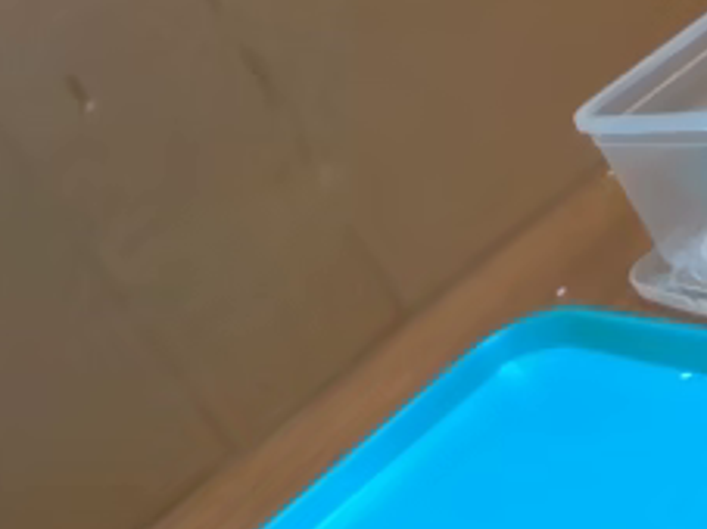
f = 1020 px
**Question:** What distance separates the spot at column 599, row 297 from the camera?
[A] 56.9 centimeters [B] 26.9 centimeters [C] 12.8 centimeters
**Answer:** A

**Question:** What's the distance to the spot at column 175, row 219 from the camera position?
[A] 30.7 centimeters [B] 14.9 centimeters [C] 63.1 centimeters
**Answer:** C

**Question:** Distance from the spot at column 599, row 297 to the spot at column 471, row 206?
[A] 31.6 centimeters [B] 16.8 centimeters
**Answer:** B

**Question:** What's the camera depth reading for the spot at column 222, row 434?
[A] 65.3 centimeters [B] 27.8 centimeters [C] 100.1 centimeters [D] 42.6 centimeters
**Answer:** A

